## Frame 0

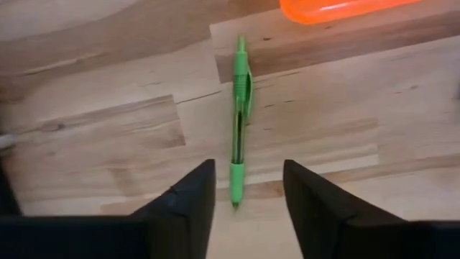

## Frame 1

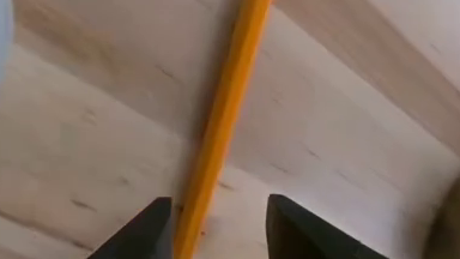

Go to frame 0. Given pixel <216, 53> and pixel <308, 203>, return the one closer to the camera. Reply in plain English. Depth-wise, of pixel <216, 53> and pixel <308, 203>, the nearer is pixel <308, 203>.
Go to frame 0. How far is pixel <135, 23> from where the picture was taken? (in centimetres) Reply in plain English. The distance from the camera to pixel <135, 23> is 17.7 centimeters.
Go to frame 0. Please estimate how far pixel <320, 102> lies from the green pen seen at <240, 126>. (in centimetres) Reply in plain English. The actual distance between pixel <320, 102> and the green pen seen at <240, 126> is close to 6.6 centimeters.
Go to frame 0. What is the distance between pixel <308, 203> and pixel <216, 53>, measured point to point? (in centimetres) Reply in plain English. distance from pixel <308, 203> to pixel <216, 53> is roughly 13.5 centimeters
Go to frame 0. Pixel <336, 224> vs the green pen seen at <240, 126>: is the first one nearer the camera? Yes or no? yes
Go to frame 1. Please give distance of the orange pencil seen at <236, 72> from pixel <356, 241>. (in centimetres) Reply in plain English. A straight line from the orange pencil seen at <236, 72> to pixel <356, 241> would be 5.5 centimeters long.
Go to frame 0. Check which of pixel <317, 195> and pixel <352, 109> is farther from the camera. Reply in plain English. When pixel <317, 195> and pixel <352, 109> are compared by camera distance, the farther is pixel <352, 109>.
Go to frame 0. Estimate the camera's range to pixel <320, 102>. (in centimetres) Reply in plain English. Pixel <320, 102> has a depth from the camera of 18.0 centimeters.
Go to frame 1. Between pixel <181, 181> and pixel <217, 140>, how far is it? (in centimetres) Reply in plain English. The direct distance between pixel <217, 140> and pixel <181, 181> works out to 1.7 centimeters.
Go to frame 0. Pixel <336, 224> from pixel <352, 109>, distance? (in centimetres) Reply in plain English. The distance separating pixel <336, 224> and pixel <352, 109> is roughly 14.0 centimeters.
